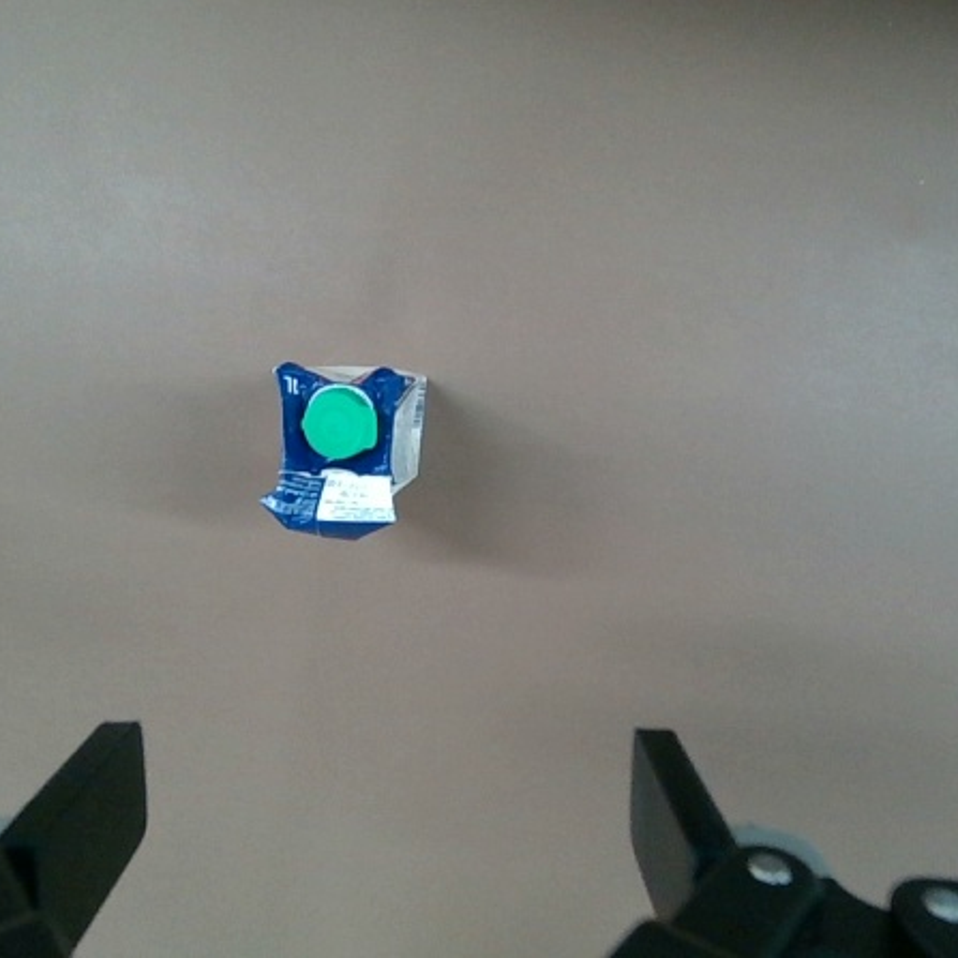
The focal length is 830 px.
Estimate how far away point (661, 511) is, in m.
0.57
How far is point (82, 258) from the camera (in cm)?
56.5
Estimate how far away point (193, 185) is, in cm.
56.0
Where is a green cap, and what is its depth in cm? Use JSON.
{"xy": [339, 421], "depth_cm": 37.7}
